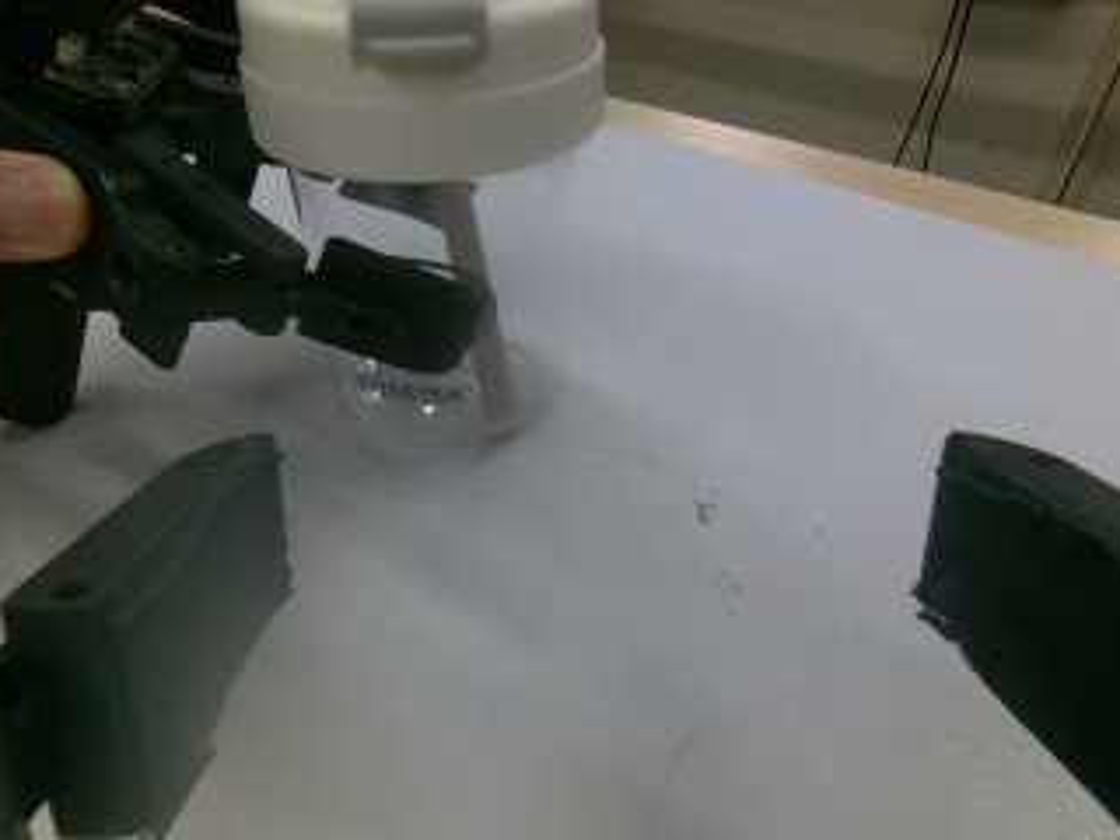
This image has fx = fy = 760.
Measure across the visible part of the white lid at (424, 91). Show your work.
Real size: about 7.5 cm
Edges: (246, 91), (603, 91)
Size in the image = 603 - 246 = 357 px
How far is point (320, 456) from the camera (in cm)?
21.7
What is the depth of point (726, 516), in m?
0.20
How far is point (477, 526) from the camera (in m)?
0.20
